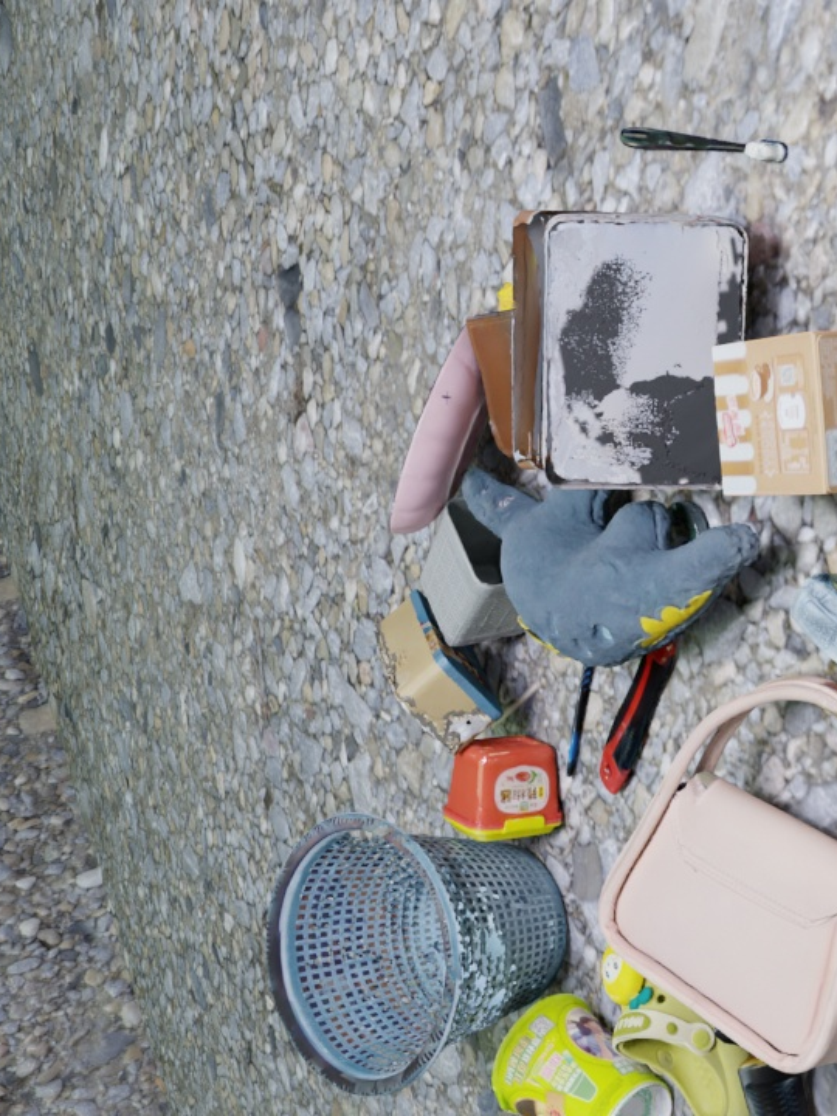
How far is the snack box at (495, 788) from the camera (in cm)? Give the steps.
Edges: (443, 812), (561, 812)
True size parallel to the image plane ≈ 10.4 cm
Size in pixels = 561 − 443 = 118 px
Focal length ≈ 1420 px
Distance from the camera = focal length × true size ÷ size in pixels = 1420 × 10.4 ÷ 118 = 125.2 cm
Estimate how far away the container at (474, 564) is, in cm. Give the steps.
Edges: (453, 499), (490, 642)
True size parallel to the image plane ≈ 12.6 cm
Size in pixels = √((490 − 453)² + (642 − 499)²) = 148 px
Distance from the camera = focal length × true size ÷ size in pixels = 1420 × 12.6 ÷ 148 = 120.9 cm
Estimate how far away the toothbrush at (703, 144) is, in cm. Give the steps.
Edges: (619, 136), (788, 153)
True size parallel to the image plane ≈ 11.6 cm
Size in pixels = √((788 − 619)² + (153 − 136)²) = 170 px
Distance from the camera = focal length × true size ÷ size in pixels = 1420 × 11.6 ÷ 170 = 96.9 cm
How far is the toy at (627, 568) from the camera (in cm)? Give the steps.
Edges: (461, 481), (755, 558)
True size parallel to the image plane ≈ 22.3 cm
Size in pixels = √((755 − 461)² + (558 − 481)²) = 304 px
Distance from the camera = focal length × true size ÷ size in pixels = 1420 × 22.3 ÷ 304 = 104.2 cm
